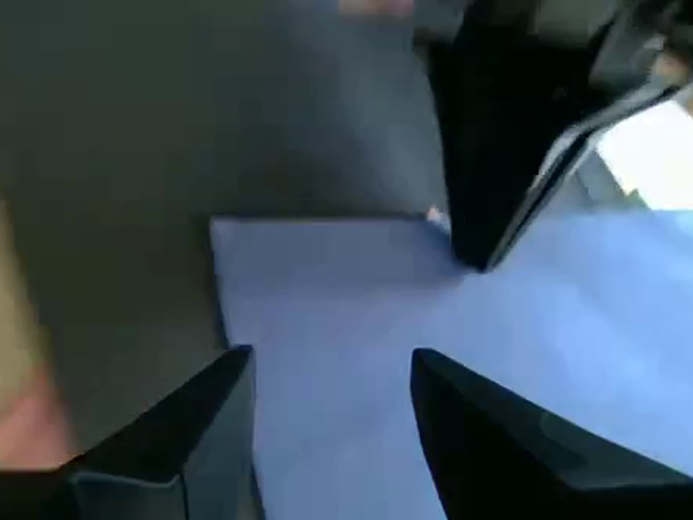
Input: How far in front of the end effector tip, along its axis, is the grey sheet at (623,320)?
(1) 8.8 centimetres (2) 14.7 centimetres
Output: 1
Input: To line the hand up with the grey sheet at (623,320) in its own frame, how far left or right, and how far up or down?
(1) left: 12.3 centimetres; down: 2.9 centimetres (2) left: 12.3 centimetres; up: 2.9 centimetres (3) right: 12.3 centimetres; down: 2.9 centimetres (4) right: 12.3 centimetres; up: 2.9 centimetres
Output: 3
